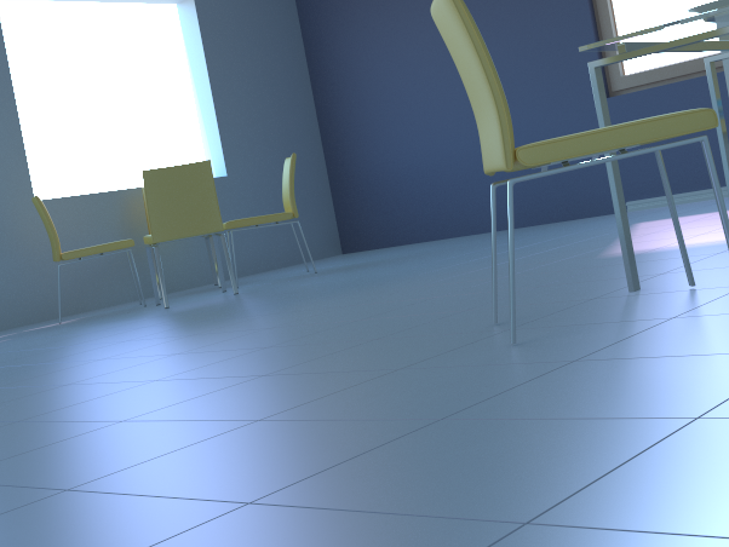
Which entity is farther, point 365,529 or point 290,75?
point 290,75

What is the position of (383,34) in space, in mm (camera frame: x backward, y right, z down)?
(-7618, 134, -1712)

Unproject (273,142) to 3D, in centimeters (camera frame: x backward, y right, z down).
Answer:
(-785, -67, -96)

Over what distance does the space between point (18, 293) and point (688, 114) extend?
5.09m

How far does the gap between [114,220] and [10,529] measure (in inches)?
222

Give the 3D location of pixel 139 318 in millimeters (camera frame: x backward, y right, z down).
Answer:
(-5000, -1029, 206)

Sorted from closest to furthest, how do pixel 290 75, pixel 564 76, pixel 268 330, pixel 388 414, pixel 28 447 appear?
pixel 388 414 → pixel 28 447 → pixel 268 330 → pixel 564 76 → pixel 290 75

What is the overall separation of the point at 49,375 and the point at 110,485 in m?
1.76

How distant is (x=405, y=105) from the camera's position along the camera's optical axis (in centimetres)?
759

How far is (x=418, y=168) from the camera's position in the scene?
7606mm

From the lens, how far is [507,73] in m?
6.96

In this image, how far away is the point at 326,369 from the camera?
86.7 inches

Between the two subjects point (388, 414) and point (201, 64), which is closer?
point (388, 414)

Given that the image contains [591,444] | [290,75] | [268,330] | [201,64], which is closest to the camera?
[591,444]

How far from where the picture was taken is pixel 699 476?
1015mm

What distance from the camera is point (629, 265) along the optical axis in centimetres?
251

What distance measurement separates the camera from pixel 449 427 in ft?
4.71

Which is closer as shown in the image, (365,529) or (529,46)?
(365,529)

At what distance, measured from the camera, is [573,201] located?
679 cm

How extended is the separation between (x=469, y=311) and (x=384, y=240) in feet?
17.0

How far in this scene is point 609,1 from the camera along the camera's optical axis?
643 centimetres

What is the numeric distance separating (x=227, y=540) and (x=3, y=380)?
2.35 metres

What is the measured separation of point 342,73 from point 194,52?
1106 mm
